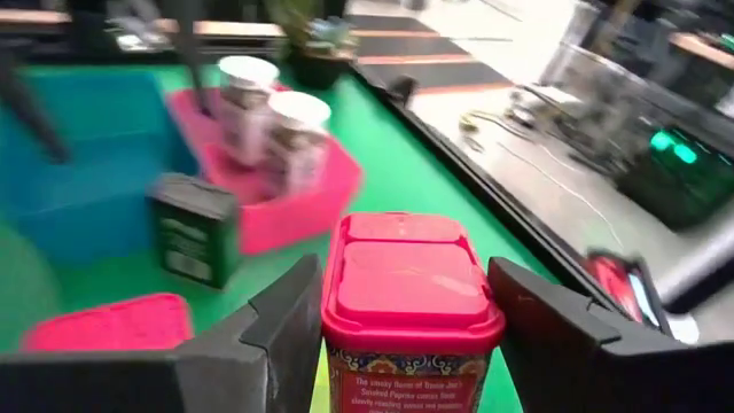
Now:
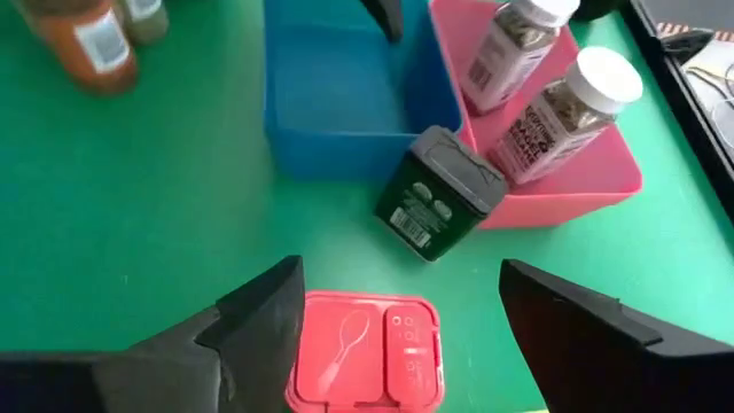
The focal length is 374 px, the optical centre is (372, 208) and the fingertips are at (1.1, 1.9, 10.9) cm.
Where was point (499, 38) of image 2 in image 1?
[230, 108]
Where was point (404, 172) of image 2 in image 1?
[154, 215]
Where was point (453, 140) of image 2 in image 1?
[189, 180]
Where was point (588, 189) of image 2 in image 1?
[324, 189]
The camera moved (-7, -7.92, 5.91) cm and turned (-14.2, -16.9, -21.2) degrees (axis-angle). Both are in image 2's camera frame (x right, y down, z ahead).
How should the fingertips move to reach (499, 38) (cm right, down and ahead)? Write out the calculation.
Same point in image 1: (230, 108)
Lens distortion: small
With the camera's turn undone = (230, 108) rotated by (14.2, 16.9, 21.2) degrees = (401, -20)
Parallax in x = 401 − 499 = -98 px
Pixels from centre = 401 − 372 = 29 px
Depth = (focal length × move right − pixels from centre × move ahead) ÷ parallax = (374 × (-7) − 29 × 5.91) ÷ (-98) = (-2618 − 171.39) ÷ (-98) = -2789.39 ÷ (-98) = 28.5 cm
Right of the camera = (x − centre x) × depth ÷ focal length = (499 − 372) × 28.5 ÷ 374 = 9.7 cm
Down from the camera = (y − centre y) × depth ÷ focal length = (38 − 208) × 28.5 ÷ 374 = -13.0 cm
From the fingertips = (right, down, depth) − fingertips = (9.7, -13.0, 28.5) − (1.1, 1.9, 10.9) = (8.6, -14.9, 17.6) cm
Between the fingers? no
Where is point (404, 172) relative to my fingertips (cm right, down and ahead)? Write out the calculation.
Same point in image 1: (154, 215)
Lens distortion: small
With the camera's turn undone = (154, 215) rotated by (14.2, 16.9, 21.2) degrees = (302, 71)
Parallax in x = 302 − 404 = -102 px
Pixels from centre = 302 − 372 = -70 px
Depth = (focal length × move right − pixels from centre × move ahead) ÷ parallax = (374 × (-7) − (-70) × 5.91) ÷ (-102) = (-2618 − (-413.7)) ÷ (-102) = -2204.3 ÷ (-102) = 21.6 cm
Right of the camera = (x − centre x) × depth ÷ focal length = (404 − 372) × 21.6 ÷ 374 = 1.8 cm
Down from the camera = (y − centre y) × depth ÷ focal length = (172 − 208) × 21.6 ÷ 374 = -2.1 cm
From the fingertips = (right, down, depth) − fingertips = (1.8, -2.1, 21.6) − (1.1, 1.9, 10.9) = (0.7, -4.0, 10.7) cm
Between the fingers? no
